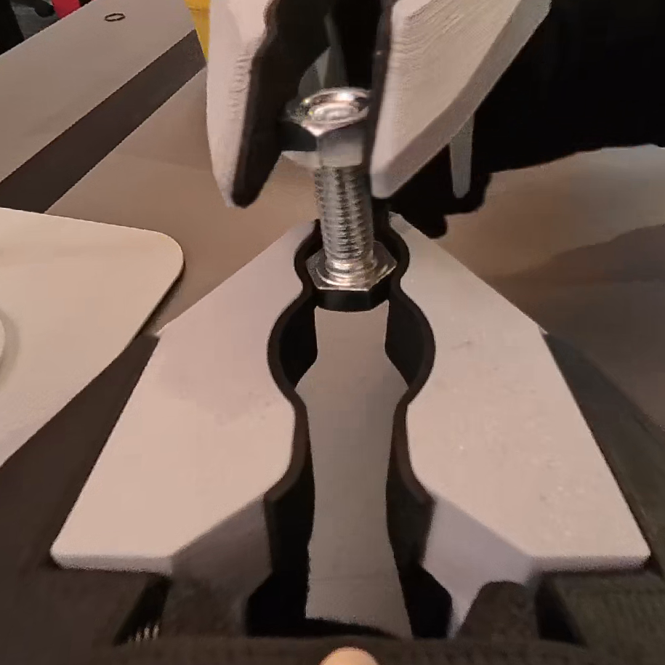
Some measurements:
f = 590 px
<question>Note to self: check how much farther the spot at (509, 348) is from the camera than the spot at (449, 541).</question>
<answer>That's about 0.8 inches.</answer>
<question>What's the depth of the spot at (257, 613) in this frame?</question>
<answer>7.4 inches from the camera.</answer>
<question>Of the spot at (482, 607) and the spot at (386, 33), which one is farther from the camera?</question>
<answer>The spot at (386, 33), I'd say.</answer>
